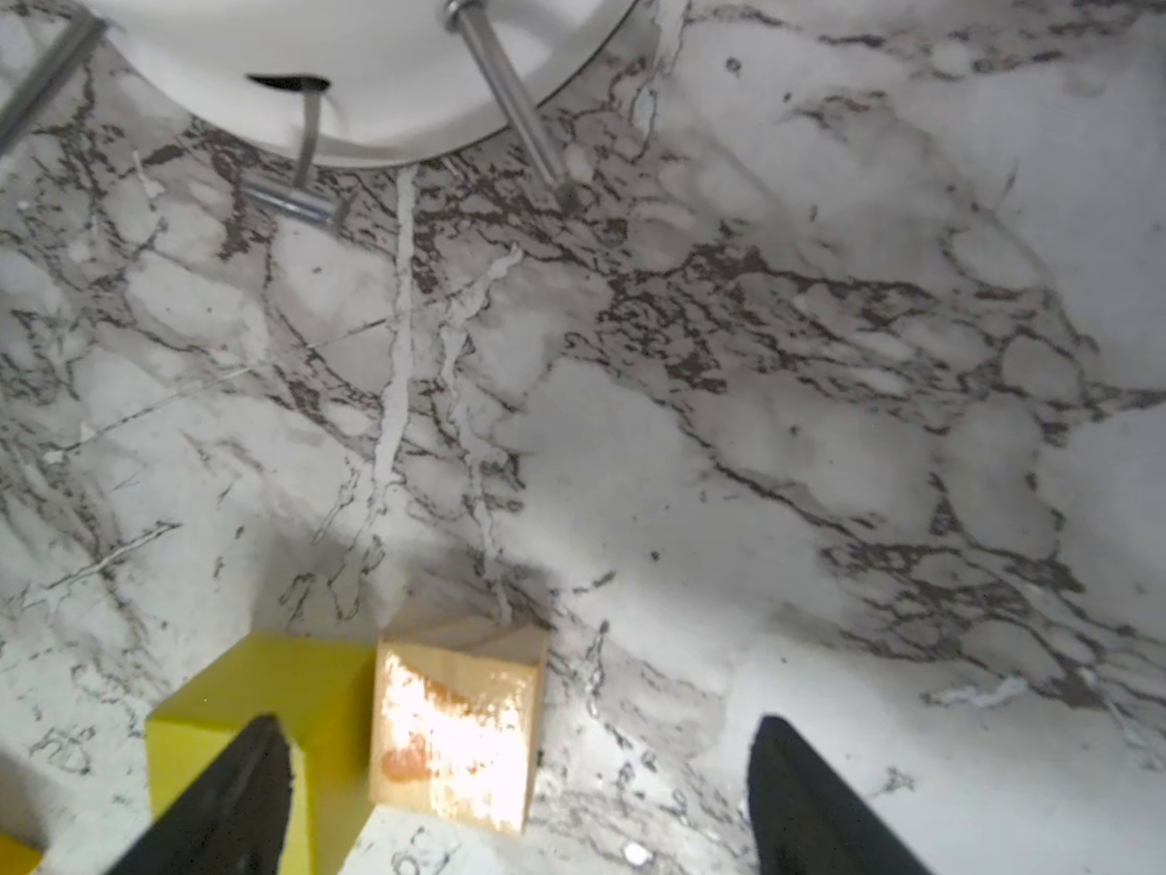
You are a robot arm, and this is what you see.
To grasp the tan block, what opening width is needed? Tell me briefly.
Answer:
The tan block: about 0.030 meters.
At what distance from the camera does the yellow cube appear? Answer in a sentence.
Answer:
It's roughly 0.121 meters from the lens.
